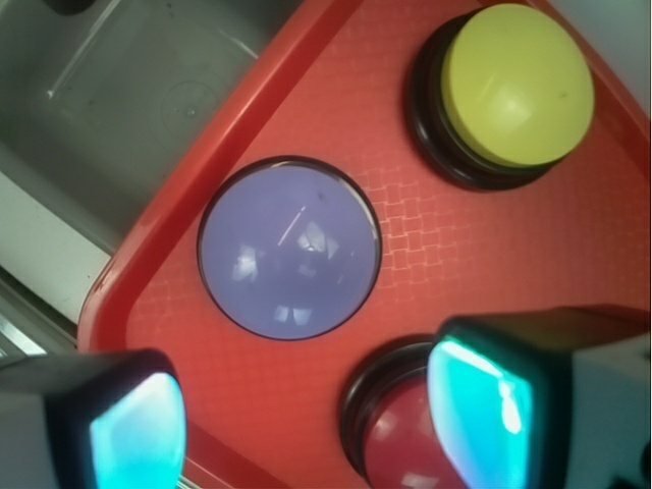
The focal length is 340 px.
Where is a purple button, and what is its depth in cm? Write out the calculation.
Position in the image: (290, 236)
Edge pixels: (199, 249), (380, 249)
Apparent span = 380 - 199 = 181 px
True span ~ 7.3 cm
Distance from the camera = focal length * true span / apparent span = 340 * 7.3 / 181 = 13.7 cm
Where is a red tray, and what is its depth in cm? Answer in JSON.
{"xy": [560, 239], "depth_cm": 16.9}
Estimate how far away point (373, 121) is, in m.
0.161
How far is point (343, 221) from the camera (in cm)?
13.2
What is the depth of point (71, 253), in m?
0.172
